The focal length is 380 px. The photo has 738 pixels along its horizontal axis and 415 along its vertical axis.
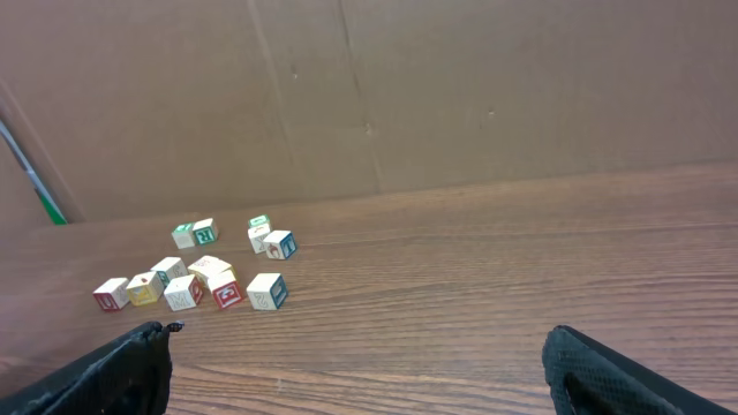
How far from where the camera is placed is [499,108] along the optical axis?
55.1cm

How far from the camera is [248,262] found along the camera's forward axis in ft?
1.752

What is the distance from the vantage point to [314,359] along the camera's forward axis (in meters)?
0.344

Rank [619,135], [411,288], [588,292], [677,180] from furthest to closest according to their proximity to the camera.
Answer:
[619,135], [677,180], [411,288], [588,292]

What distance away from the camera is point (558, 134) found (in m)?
0.549

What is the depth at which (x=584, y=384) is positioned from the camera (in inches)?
3.10

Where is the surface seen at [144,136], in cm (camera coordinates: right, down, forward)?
(-44.1, -13.9, 74.2)

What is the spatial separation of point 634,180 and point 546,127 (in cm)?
13.8

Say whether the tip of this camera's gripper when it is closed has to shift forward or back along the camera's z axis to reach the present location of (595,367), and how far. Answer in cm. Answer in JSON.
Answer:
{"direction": "back", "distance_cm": 2.0}

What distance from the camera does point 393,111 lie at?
59.0cm

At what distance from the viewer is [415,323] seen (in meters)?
0.358

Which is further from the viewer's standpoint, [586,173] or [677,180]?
[586,173]

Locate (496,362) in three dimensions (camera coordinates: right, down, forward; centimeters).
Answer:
(10.5, 12.6, 29.9)

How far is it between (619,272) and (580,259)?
0.037 metres

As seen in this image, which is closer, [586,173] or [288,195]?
[586,173]

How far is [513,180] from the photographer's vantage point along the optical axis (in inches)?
23.38

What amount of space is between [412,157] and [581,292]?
33.7 cm

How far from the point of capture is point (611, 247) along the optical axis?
39.5cm

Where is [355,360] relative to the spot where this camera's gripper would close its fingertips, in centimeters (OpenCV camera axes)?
(-0.9, 10.3, 23.8)

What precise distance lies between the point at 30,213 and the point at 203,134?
0.606m

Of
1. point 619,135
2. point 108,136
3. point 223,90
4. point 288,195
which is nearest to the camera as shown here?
point 619,135

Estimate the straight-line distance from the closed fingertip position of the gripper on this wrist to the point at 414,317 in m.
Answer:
0.284

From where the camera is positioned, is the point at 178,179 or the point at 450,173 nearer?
the point at 450,173

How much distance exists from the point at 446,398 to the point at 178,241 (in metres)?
0.503

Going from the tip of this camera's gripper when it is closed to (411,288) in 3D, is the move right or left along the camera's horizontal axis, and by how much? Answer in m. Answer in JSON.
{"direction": "right", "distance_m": 0.049}

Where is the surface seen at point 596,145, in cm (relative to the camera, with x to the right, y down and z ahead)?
(33.8, -8.8, 54.4)

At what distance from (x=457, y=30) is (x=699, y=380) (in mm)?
461
